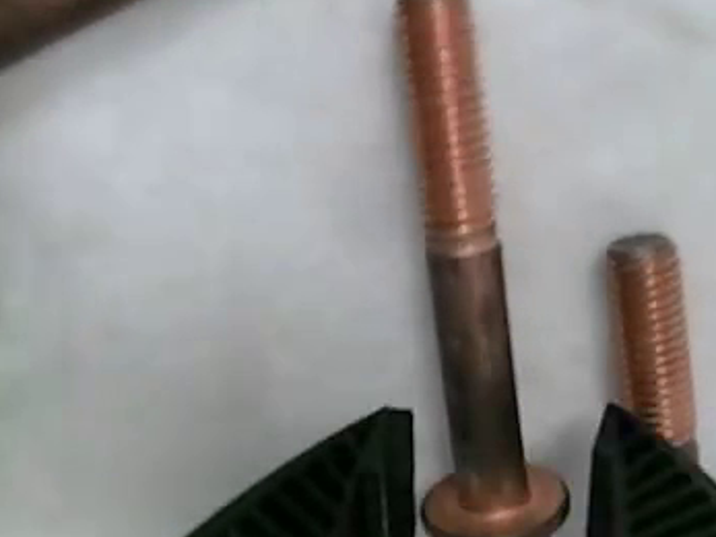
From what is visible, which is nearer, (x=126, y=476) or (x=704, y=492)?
(x=704, y=492)

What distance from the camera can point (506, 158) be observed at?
0.407 ft

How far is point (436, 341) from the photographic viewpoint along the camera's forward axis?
0.134 m

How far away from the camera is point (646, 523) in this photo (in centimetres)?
10.4

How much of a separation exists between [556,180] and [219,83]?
0.151ft

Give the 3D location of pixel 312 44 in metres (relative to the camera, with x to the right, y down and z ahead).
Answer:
(-0.006, -0.029, 0.122)

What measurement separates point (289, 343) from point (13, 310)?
0.129ft

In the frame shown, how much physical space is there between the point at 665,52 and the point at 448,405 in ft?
0.183

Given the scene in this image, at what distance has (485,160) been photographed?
11.9 centimetres

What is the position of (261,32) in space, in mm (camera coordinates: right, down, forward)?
(-12, -30, 122)

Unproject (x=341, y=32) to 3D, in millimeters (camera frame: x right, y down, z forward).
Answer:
(-2, -30, 121)

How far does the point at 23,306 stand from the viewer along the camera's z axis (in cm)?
13.9

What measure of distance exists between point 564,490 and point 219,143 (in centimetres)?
6.8

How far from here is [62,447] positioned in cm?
14.6

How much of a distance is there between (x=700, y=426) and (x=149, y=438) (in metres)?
0.083

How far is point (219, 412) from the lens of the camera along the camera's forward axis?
0.142 metres

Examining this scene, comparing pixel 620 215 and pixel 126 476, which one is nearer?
pixel 620 215

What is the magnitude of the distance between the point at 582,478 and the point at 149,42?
0.286ft

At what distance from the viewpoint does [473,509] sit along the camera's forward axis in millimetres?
131

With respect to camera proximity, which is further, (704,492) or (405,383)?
(405,383)

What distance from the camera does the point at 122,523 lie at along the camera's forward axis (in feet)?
0.491
